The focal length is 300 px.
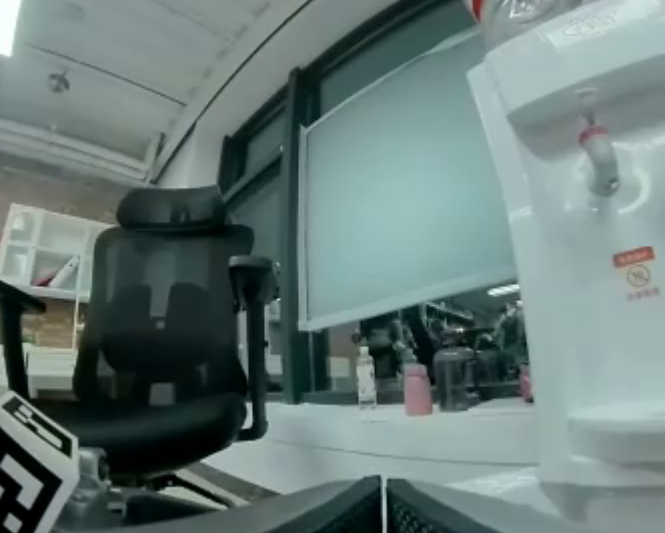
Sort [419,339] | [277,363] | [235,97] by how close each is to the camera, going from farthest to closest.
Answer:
[235,97], [277,363], [419,339]

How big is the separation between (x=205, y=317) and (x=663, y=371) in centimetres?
97.7

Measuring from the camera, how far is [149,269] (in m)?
0.914

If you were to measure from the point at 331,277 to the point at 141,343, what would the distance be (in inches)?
33.14

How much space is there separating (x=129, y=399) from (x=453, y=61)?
5.761ft

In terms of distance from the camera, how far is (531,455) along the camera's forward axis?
43.4cm

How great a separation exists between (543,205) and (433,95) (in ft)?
4.113

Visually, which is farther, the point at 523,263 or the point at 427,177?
the point at 427,177

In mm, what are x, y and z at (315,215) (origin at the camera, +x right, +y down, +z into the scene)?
(-88, -261, 1588)

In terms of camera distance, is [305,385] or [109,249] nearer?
[109,249]

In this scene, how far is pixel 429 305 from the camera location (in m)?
1.115

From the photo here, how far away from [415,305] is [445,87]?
3.141 ft

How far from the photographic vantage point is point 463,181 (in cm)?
106.7

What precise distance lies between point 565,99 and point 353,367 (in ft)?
4.169

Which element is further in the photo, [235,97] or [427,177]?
[235,97]

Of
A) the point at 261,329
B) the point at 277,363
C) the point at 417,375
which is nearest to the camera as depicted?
the point at 261,329

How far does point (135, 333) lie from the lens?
32.29 inches

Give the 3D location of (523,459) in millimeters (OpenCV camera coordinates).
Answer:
(375, 374, 442)

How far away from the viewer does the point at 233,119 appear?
8.089 ft

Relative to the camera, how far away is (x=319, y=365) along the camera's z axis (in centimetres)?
142.3

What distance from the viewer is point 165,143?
2.844m

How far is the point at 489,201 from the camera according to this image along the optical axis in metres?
0.981

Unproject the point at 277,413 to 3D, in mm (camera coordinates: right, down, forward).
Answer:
(-224, 547, 1064)
